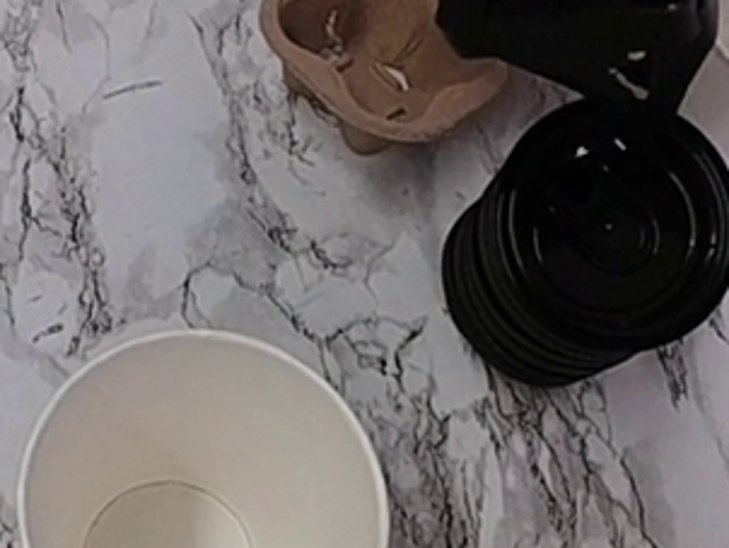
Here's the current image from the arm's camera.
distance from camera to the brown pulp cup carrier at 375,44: 415 mm
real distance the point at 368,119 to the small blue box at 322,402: no small blue box in this image
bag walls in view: false
